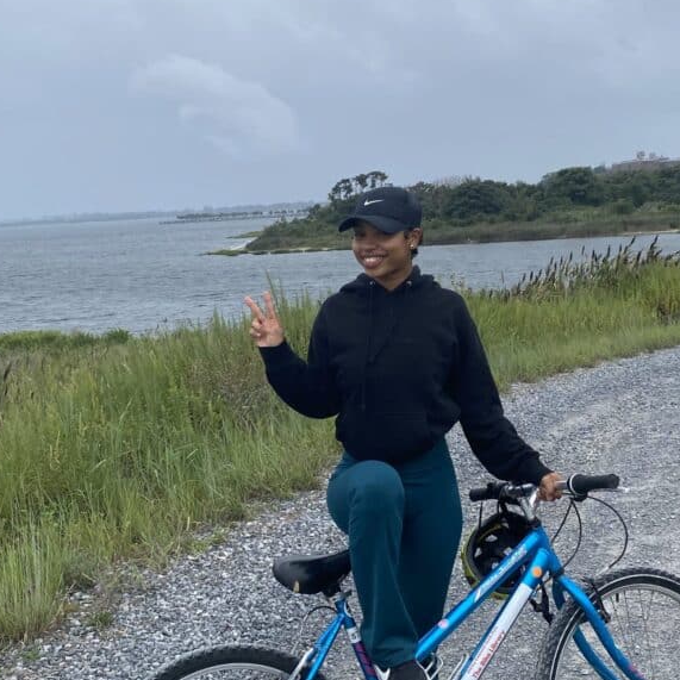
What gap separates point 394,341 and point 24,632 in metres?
2.64

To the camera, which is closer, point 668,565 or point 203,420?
point 668,565

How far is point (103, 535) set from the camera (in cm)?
559

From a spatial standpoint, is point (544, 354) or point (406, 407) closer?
point (406, 407)

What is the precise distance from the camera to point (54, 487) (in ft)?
20.9

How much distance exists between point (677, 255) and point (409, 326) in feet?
55.6

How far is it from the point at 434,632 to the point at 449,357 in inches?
31.4

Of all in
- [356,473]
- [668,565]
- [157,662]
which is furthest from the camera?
[668,565]

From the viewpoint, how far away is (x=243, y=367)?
9.14 m

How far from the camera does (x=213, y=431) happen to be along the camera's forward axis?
8.13m

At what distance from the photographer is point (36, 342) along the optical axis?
28.7 metres

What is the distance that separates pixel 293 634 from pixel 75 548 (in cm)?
148

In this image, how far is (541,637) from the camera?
15.0ft

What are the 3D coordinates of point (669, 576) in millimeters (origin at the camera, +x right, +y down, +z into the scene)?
(1045, 750, 3156)

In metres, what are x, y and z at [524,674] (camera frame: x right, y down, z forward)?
(0.78, 1.41, 4.21)

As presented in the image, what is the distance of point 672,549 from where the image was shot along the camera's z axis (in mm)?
5631

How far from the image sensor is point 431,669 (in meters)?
2.98

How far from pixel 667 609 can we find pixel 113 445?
4735mm

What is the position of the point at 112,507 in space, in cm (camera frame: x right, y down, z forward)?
(-142, 104, 622)

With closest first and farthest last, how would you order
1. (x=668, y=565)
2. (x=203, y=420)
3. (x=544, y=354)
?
1. (x=668, y=565)
2. (x=203, y=420)
3. (x=544, y=354)

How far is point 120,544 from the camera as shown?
18.5ft

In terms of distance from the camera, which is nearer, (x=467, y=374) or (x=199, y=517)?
(x=467, y=374)

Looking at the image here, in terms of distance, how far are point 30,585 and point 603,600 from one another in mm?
2884
